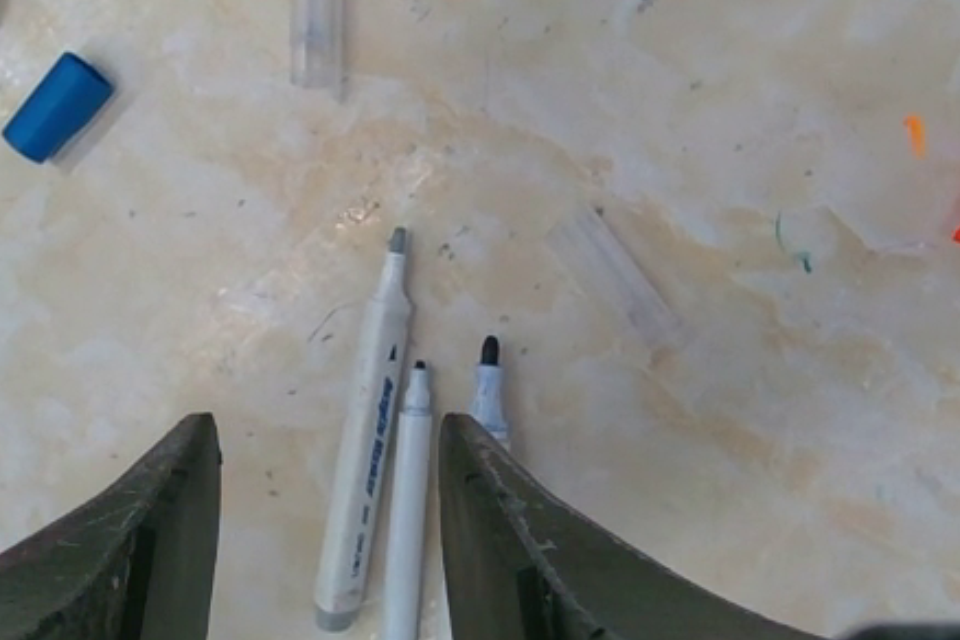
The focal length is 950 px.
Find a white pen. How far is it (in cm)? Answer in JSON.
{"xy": [384, 323], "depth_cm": 25.5}
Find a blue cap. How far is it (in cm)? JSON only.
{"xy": [73, 90], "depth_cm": 26.8}
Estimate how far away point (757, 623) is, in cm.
7.5
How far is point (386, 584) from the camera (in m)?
0.258
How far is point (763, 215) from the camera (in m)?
0.243
